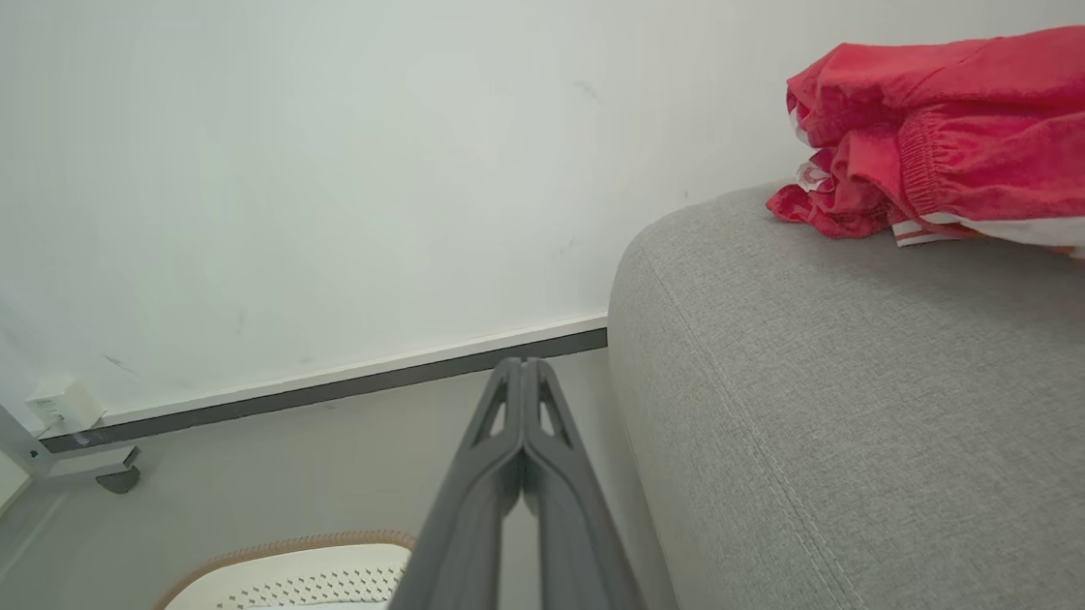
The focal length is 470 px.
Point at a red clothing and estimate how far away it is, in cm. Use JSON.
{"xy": [979, 135], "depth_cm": 22.5}
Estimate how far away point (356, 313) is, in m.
0.811
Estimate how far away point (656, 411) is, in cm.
35.6
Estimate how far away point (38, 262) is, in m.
0.731
